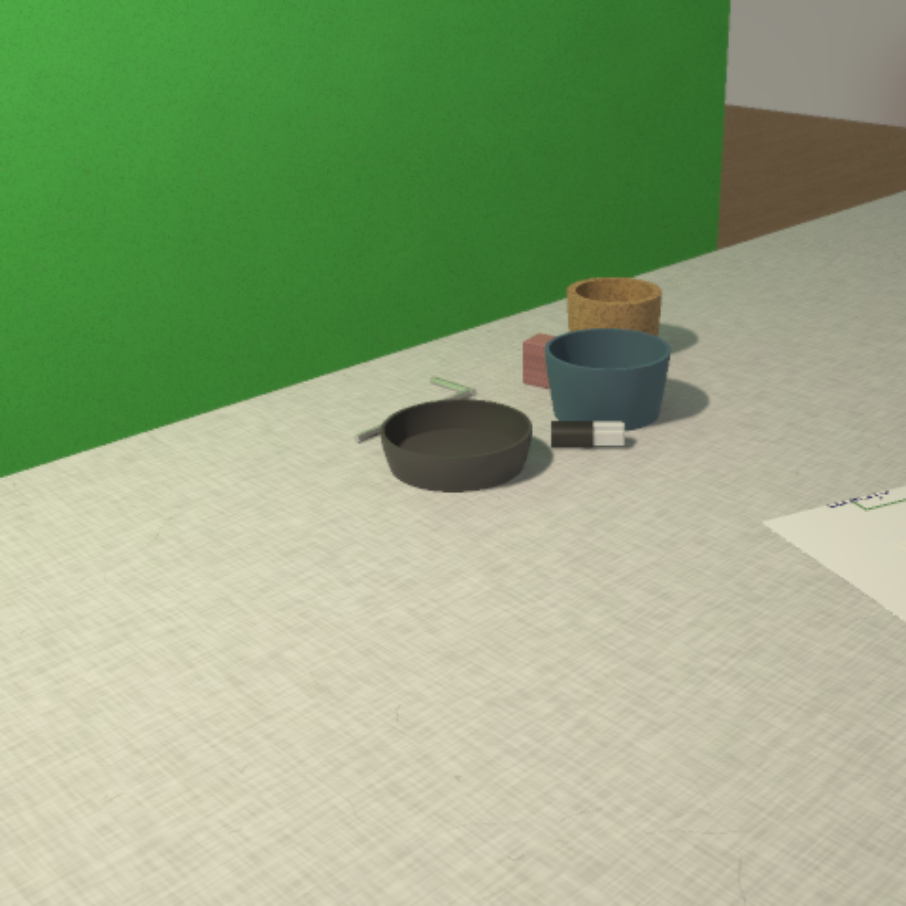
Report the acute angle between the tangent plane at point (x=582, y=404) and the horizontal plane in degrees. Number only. 81
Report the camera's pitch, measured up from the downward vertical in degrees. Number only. 66
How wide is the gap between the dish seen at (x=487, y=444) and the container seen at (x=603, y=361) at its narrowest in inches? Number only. 1.2
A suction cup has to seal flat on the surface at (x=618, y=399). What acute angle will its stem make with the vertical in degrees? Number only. 82
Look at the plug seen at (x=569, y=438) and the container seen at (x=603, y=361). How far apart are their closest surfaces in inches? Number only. 0.3
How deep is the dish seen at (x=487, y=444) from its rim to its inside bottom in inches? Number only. 0.6
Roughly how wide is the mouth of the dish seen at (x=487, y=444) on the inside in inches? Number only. 2.7
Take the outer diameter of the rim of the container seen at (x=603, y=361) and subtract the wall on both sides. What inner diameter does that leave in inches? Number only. 2.3
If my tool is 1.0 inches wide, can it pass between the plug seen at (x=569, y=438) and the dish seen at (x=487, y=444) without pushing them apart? No
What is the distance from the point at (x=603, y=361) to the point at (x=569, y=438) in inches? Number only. 3.2
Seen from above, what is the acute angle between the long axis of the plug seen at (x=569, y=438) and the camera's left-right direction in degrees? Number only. 5
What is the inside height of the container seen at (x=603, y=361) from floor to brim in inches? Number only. 1.3
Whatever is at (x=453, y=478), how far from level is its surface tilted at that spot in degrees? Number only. 77
